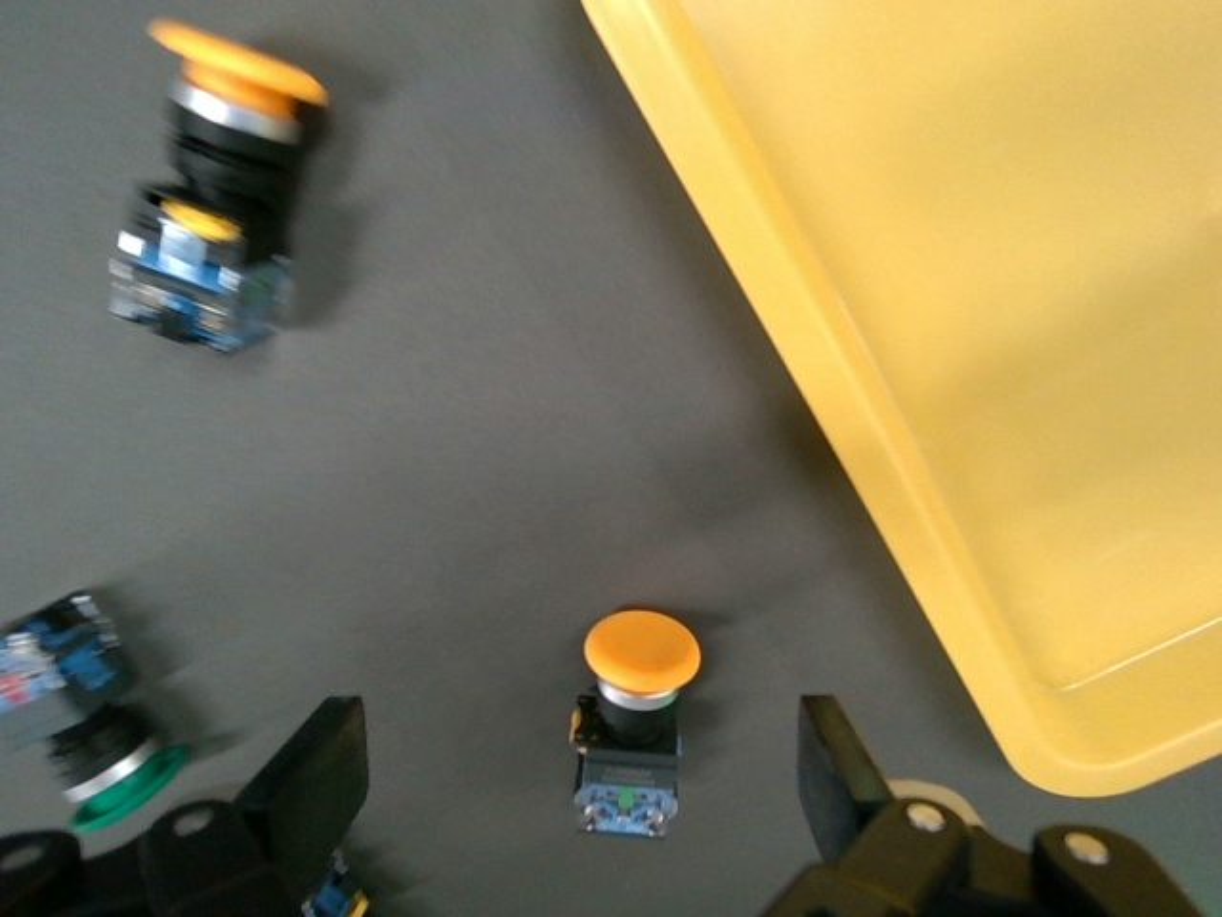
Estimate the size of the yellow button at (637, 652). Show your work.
Physical size: about 3.9 cm
Edges: (585, 652), (699, 652)
Size in the image = 699 - 585 = 114 px
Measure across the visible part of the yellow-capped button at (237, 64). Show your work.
Physical size: about 1.4 cm
Edges: (225, 98), (244, 46)
Size in the image = sqrt((244 - 225)^2 + (98 - 46)^2) = 55 px
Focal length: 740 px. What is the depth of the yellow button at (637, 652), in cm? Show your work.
Distance = focal length * physical size / size in the image = 740 * 3.9 / 114 = 25.3 cm
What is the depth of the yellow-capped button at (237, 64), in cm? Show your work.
Distance = focal length * physical size / size in the image = 740 * 1.4 / 55 = 18.8 cm
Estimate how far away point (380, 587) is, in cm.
26.6
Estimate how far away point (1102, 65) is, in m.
0.203
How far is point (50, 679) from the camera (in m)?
0.251
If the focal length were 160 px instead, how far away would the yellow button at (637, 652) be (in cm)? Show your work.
Distance = focal length * physical size / size in the image = 160 * 3.9 / 114 = 5.5 cm
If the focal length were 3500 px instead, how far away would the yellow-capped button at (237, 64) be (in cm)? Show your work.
Distance = focal length * physical size / size in the image = 3500 * 1.4 / 55 = 89.1 cm
